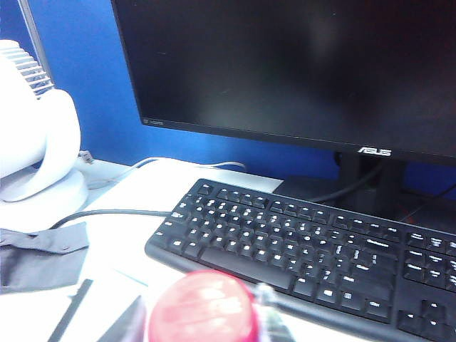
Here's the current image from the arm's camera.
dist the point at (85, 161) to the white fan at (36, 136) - 10.5 inches
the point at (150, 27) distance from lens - 14.8 inches
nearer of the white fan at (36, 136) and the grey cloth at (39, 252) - the grey cloth
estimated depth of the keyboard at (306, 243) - 15.1 inches
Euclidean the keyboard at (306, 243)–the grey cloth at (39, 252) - 13.2 inches
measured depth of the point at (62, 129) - 19.9 inches
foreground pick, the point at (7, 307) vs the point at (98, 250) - the point at (7, 307)
